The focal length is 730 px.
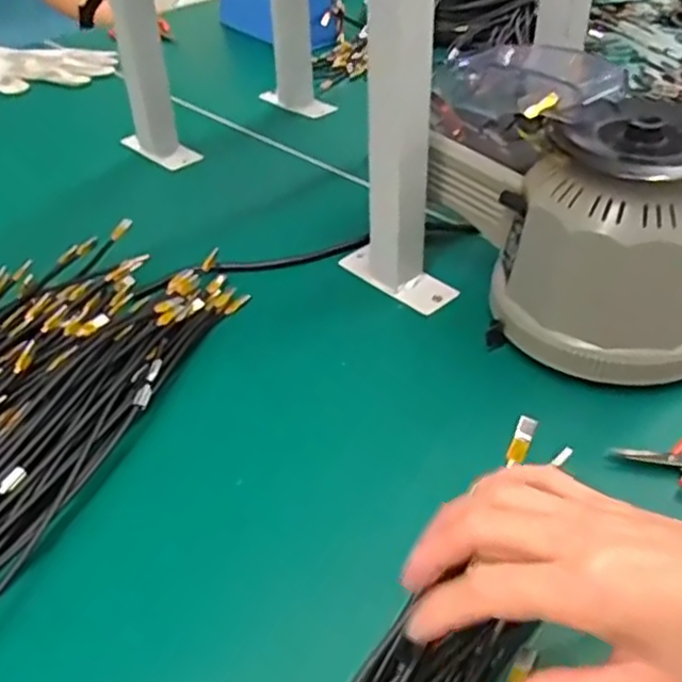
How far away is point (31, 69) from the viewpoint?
0.962 m

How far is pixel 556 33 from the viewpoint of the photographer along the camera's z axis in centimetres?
55.4

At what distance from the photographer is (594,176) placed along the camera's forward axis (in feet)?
1.387

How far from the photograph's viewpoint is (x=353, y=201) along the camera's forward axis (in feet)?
2.245

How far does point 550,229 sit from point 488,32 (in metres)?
0.616

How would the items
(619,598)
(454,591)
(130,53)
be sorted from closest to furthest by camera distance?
(619,598) → (454,591) → (130,53)

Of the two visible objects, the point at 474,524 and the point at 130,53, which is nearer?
the point at 474,524

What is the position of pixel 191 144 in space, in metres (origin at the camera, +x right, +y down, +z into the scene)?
(-0.161, -0.212, 0.790)

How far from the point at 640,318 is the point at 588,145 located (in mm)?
108

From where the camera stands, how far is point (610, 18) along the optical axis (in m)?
0.999

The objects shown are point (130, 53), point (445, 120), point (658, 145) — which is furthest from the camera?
point (130, 53)

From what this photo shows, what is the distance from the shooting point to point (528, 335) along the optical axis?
487 millimetres

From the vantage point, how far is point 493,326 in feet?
1.658

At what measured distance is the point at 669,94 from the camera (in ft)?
2.598

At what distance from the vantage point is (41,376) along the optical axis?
0.490 meters

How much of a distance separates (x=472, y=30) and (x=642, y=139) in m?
0.619

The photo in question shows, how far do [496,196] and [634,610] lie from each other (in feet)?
1.062

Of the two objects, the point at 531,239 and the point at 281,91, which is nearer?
the point at 531,239

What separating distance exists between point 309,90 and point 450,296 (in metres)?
0.420

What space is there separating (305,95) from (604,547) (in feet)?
2.356

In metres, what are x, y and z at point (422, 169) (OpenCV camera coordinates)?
(0.059, -0.124, 0.526)

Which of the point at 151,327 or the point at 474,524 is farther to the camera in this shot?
the point at 151,327

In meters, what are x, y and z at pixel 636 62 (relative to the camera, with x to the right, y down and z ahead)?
(0.398, -0.376, 0.964)
